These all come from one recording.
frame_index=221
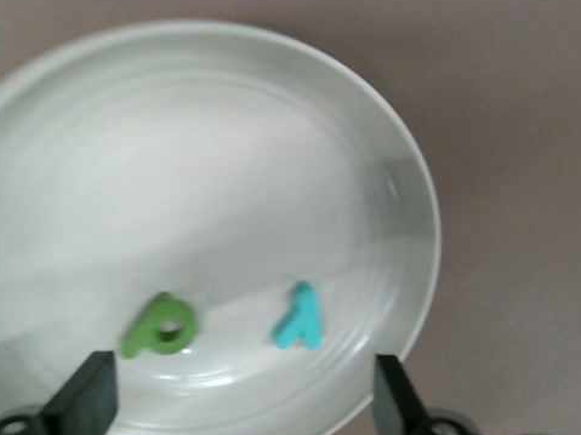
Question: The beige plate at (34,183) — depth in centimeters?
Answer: about 16.8 cm

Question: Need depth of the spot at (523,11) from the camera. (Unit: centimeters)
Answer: about 19.9 cm

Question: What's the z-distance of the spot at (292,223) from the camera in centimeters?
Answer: about 20.4 cm

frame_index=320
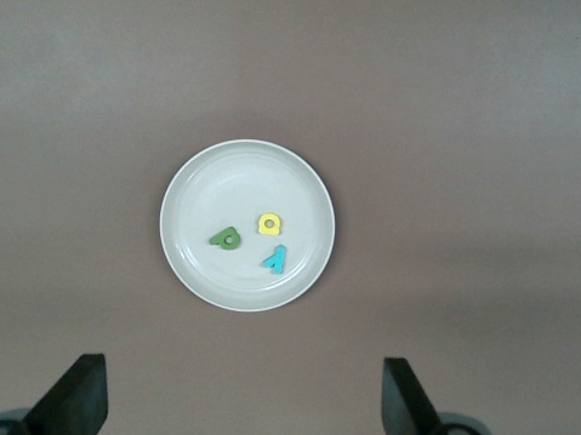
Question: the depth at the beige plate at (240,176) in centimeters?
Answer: about 54.3 cm

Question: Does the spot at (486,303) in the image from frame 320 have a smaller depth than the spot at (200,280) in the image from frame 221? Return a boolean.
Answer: false

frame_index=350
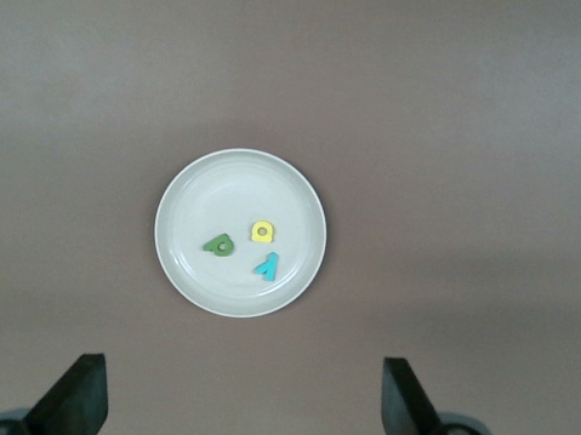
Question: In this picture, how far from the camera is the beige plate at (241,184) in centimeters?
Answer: about 55.6 cm

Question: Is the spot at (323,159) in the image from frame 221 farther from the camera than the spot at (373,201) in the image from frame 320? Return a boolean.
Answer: false

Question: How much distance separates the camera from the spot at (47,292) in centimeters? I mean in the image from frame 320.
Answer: about 57.7 cm

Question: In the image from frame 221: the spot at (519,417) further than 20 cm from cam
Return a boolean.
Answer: true

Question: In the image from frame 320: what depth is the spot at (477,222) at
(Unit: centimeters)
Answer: about 55.1 cm

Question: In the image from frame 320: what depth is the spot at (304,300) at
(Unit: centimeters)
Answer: about 57.1 cm

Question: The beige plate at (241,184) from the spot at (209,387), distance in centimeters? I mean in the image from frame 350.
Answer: about 26.1 cm

